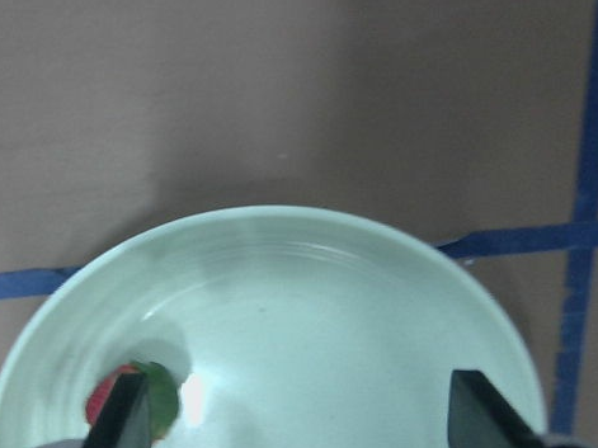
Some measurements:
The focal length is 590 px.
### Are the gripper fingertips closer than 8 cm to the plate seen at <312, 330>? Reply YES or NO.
YES

